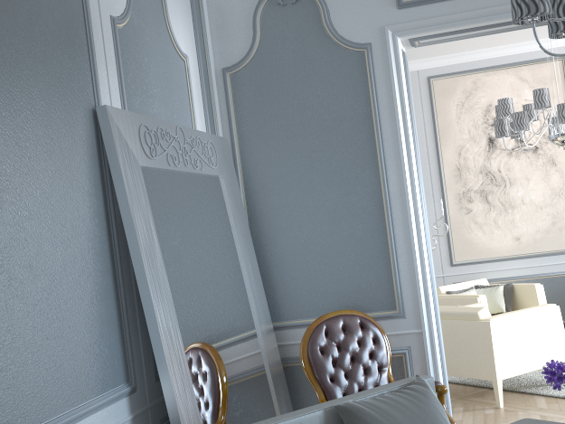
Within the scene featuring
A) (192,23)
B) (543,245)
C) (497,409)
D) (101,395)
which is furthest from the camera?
(543,245)

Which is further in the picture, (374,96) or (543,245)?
(543,245)

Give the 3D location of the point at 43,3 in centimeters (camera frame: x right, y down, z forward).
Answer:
(-79, -69, 269)

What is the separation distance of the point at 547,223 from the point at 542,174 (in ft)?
1.51

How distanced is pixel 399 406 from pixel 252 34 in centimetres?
242

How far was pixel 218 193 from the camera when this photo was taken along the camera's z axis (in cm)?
396

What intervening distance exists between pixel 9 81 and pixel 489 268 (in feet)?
19.4

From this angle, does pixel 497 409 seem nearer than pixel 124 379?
No

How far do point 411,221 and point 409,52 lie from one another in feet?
11.6

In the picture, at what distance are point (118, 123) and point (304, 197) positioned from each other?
150 cm

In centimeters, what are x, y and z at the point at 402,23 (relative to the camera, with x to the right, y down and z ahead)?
(62, -97, 414)

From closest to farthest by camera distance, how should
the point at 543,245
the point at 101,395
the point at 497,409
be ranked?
1. the point at 101,395
2. the point at 497,409
3. the point at 543,245

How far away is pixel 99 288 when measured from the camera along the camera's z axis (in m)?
2.80

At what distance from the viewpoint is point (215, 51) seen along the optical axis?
4.40 m

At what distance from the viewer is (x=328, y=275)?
4246 millimetres

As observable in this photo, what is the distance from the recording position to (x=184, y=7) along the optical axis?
4048 millimetres

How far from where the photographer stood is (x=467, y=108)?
7615 mm

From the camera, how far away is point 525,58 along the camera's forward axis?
7.48 meters

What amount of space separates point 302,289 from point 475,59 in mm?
4167

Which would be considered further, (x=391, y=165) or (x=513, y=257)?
(x=513, y=257)

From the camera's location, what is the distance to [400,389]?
2.76m

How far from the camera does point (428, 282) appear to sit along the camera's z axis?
13.6 feet

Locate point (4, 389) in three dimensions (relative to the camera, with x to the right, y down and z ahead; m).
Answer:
(-0.76, 0.48, 2.20)
